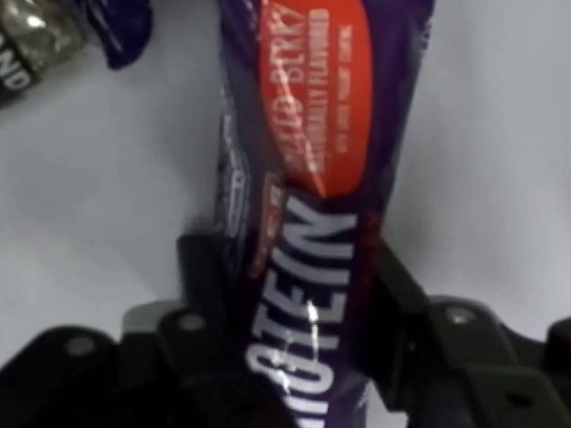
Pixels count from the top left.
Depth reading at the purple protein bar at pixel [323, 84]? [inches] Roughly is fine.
5
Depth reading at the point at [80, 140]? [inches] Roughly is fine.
6
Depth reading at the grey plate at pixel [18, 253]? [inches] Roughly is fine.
7
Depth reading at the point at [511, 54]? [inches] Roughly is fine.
6
